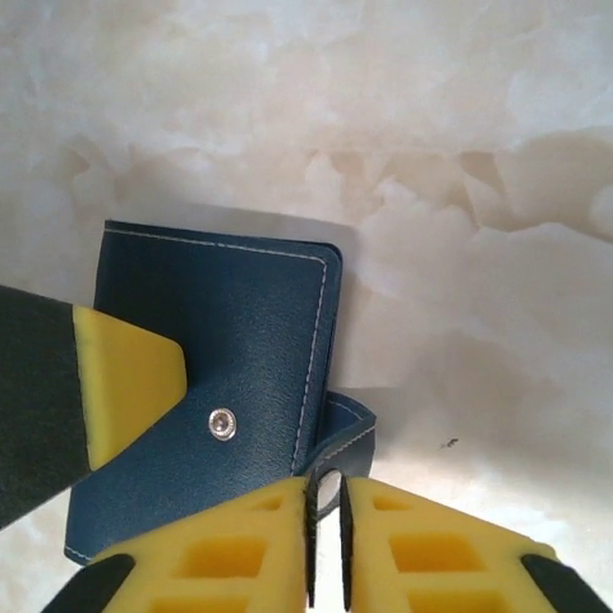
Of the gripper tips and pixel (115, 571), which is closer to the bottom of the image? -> Pixel (115, 571) is nearer the bottom of the image than the gripper tips.
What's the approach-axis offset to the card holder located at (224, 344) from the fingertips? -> In the gripper's forward direction, the gap from the tips to the card holder located at (224, 344) measures 54mm.
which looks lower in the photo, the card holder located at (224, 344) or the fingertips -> In the photo, the fingertips appear lower than the card holder located at (224, 344).
